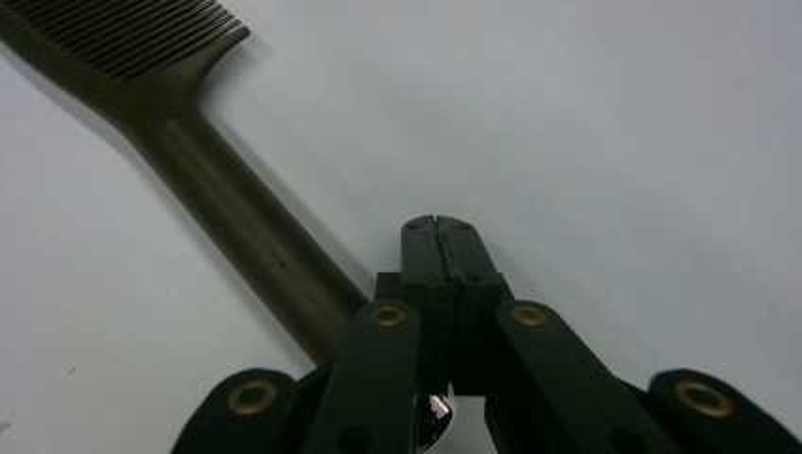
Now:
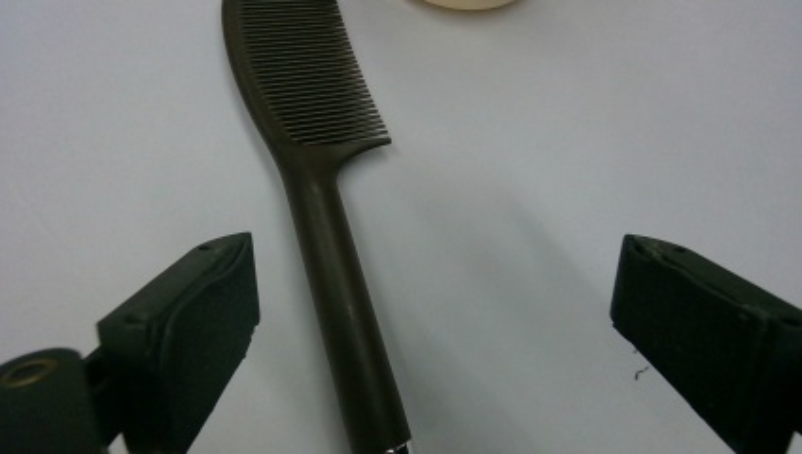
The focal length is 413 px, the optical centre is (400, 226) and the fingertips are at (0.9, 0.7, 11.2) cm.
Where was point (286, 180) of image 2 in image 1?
[128, 133]
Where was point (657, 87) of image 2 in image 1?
out of view
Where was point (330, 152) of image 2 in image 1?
[171, 76]
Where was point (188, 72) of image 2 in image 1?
out of view
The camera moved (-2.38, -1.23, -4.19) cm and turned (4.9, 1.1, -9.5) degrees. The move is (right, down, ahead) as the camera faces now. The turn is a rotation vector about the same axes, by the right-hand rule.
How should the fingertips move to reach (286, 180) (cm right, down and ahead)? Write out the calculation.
Same point in image 1: (128, 133)
Lens distortion: small
Without the rotation = (128, 133) rotated by (-4.9, -1.1, 9.5) degrees = (138, 125)
Disparity in x = 138 − 286 = -148 px
Pixels from centre = 138 − 400 = -262 px
Depth = (focal length × move right − pixels from centre × move ahead) / disparity = (413 × (-2.38) − (-262) × (-4.19)) / (-148) = (-982.94 − 1097.78) / (-148) = -2080.72 / (-148) = 14.1 cm
Right of the camera = (x − centre x) × depth / focal length = (286 − 400) × 14.1 / 413 = -3.9 cm
Down from the camera = (y − centre y) × depth / focal length = (180 − 226) × 14.1 / 413 = -1.6 cm
Offset = (right, down, depth) − fingertips = (-3.9, -1.6, 14.1) − (0.9, 0.7, 11.2) = (-4.8, -2.3, 2.9) cm
Between the fingers? no
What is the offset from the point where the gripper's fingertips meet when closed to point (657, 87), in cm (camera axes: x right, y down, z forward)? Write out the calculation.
Same point in image 1: out of view, so can't triangulate
Depth by eye ≈ 20.4 cm
Right of the camera = (x − centre x) × depth / focal length = (657 − 400) × 20.4 / 413 = 12.7 cm
Down from the camera = (y − centre y) × depth / focal length = (87 − 226) × 20.4 / 413 = -6.9 cm
Offset = (right, down, depth) − fingertips = (12.7, -6.9, 20.4) − (0.9, 0.7, 11.2) = (11.8, -7.6, 9.2) cm
Between the fingers? no
